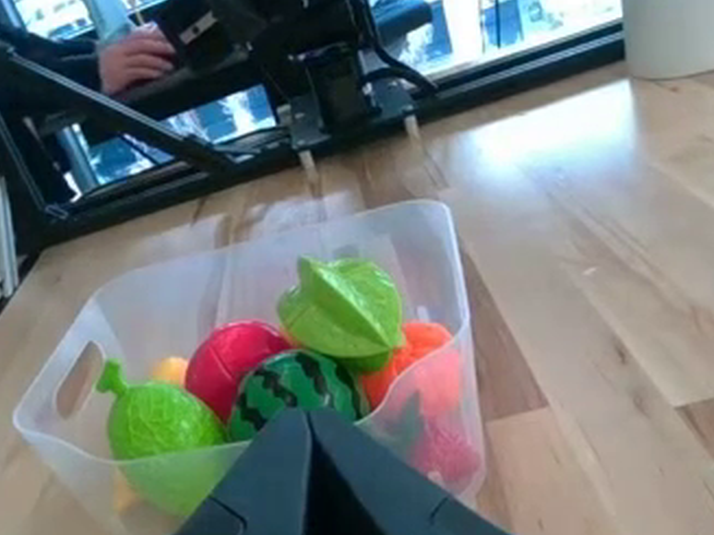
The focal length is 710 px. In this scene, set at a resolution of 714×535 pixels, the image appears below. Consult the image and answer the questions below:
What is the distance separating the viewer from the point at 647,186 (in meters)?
0.50

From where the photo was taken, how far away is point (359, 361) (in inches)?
12.25

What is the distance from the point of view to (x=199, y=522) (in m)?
0.07

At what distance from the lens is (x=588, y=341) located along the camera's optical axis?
367mm

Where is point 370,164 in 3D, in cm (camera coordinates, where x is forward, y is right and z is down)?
(68.5, 0.9, -9.5)

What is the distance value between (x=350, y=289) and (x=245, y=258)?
0.307 feet

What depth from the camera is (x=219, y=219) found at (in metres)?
0.68

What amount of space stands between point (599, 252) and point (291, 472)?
39.0cm

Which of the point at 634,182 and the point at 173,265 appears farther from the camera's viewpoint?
the point at 634,182

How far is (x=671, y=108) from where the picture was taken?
1.975 ft

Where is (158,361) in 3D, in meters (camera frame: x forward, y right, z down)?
(0.407, -0.118, 0.055)

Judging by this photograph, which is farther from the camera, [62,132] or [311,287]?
[62,132]

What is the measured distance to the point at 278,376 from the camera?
299mm

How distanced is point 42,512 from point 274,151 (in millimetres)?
480

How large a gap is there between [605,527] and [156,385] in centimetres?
18.6

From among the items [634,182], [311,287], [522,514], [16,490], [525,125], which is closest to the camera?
[522,514]

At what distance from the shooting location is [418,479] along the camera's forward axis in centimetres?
8.0

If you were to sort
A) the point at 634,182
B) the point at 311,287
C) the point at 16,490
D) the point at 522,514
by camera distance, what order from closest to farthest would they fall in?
1. the point at 522,514
2. the point at 311,287
3. the point at 16,490
4. the point at 634,182

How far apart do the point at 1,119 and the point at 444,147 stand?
45.9 cm

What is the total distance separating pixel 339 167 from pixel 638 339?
39.9 cm

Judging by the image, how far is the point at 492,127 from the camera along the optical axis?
0.68 metres

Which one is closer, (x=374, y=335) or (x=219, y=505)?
(x=219, y=505)

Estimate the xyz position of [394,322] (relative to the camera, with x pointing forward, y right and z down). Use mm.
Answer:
(310, 15, 24)
